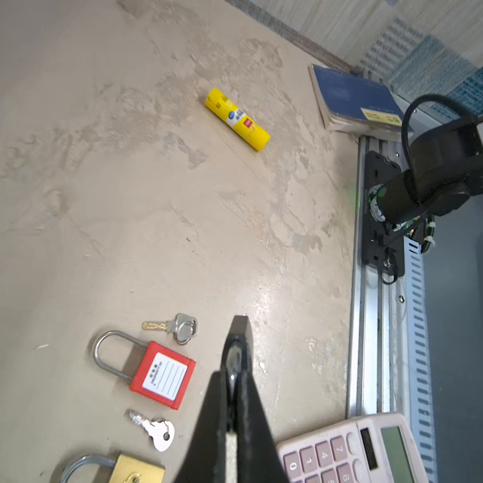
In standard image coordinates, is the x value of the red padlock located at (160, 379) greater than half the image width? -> no
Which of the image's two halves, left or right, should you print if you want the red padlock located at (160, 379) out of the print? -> right
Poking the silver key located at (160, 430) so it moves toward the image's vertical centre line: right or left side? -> left
